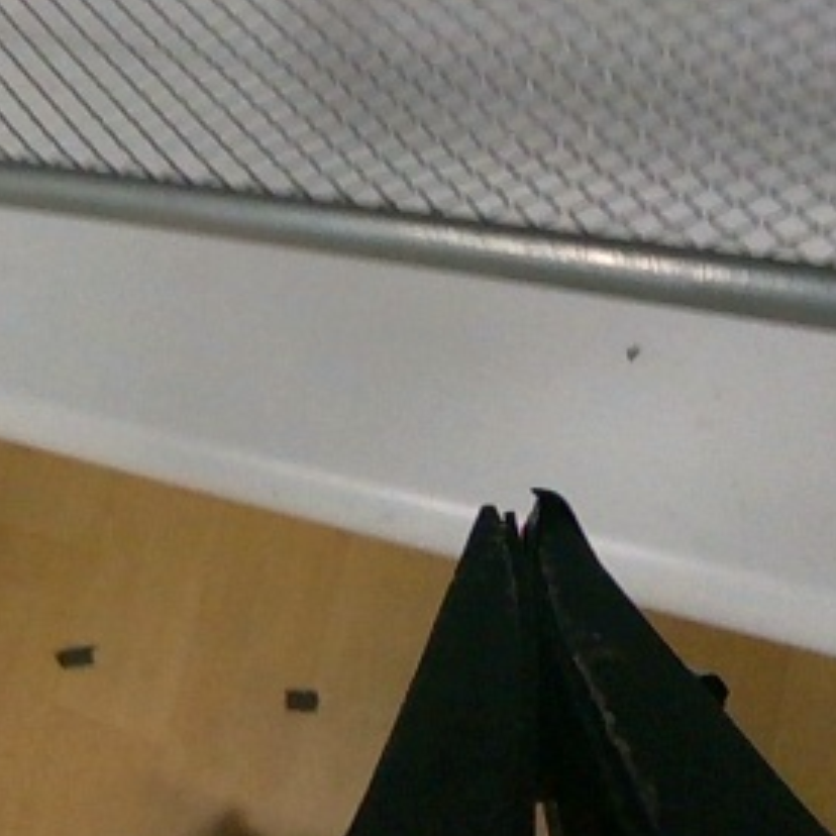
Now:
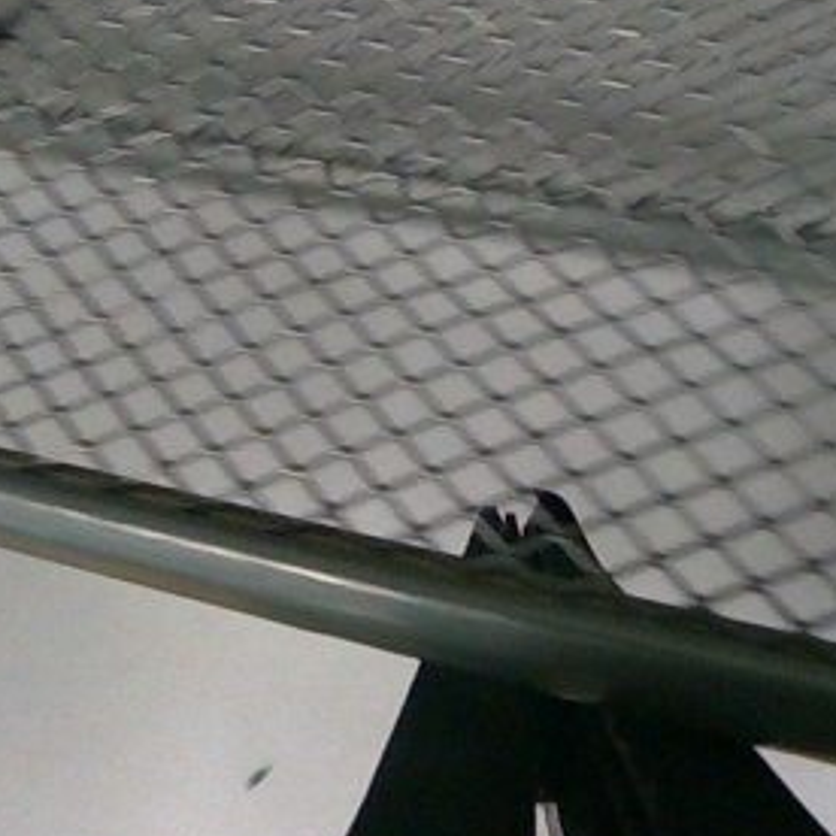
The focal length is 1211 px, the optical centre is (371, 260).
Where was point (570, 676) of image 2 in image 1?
on the gripper
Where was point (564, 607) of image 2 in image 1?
on the gripper
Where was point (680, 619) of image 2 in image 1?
on the gripper
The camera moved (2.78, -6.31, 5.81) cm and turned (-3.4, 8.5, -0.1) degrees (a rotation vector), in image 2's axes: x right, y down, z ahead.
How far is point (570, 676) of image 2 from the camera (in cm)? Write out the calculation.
Same point in image 1: it moves with the camera, so can't triangulate
Estimated depth ≈ 7.4 cm
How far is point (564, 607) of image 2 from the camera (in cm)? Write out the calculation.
Same point in image 1: it moves with the camera, so can't triangulate
Estimated depth ≈ 7.7 cm
